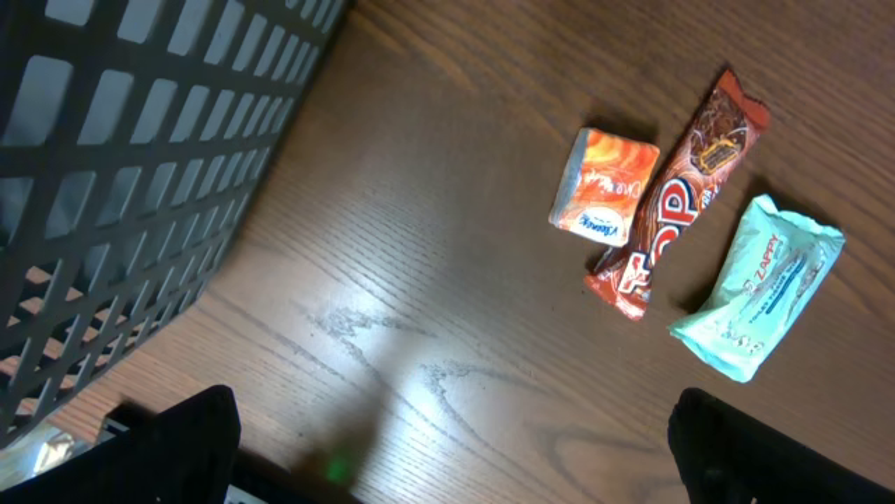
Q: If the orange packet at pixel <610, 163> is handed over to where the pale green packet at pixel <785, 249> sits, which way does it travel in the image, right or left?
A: right
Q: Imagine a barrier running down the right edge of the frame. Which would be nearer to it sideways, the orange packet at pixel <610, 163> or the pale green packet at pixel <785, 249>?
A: the pale green packet
